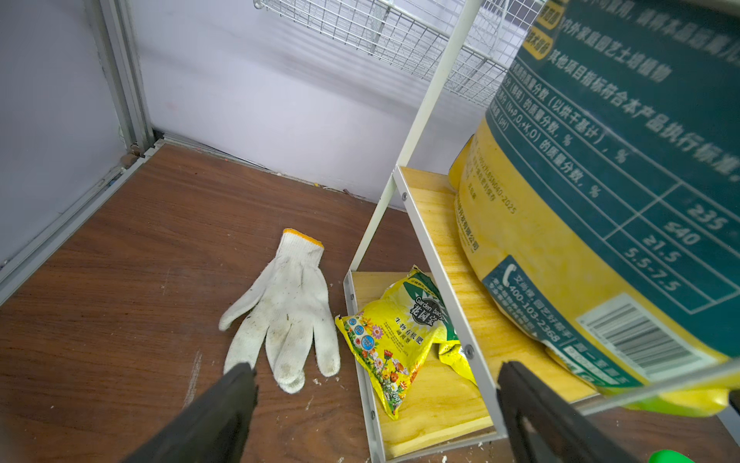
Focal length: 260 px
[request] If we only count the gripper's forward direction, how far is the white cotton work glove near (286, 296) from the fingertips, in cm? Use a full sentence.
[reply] Ignoring sideways offset, the white cotton work glove near (286, 296) is ahead of the fingertips along the gripper's pointing direction by 19.4 centimeters.
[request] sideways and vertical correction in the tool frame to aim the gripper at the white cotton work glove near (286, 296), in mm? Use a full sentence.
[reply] The in-plane displacement from the gripper axis to the white cotton work glove near (286, 296) amounts to 110 millimeters to the left and 132 millimeters down.
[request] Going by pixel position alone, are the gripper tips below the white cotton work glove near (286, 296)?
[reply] Yes.
